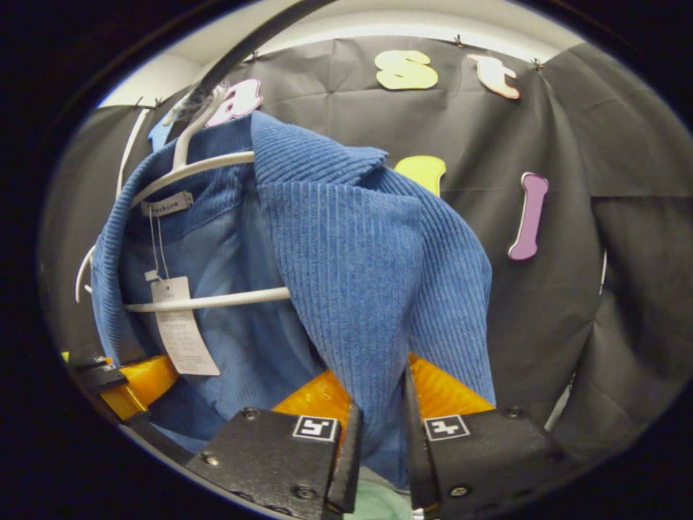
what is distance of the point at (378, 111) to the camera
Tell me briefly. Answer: Around 500 mm.
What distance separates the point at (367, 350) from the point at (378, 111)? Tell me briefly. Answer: They're about 644 mm apart.
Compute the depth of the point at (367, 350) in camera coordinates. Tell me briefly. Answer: Looks like 92 mm.
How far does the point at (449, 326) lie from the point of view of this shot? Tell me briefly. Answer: About 115 mm from the camera.
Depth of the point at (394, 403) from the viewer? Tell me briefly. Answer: Looks like 94 mm.
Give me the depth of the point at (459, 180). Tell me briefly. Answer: That's 512 mm.
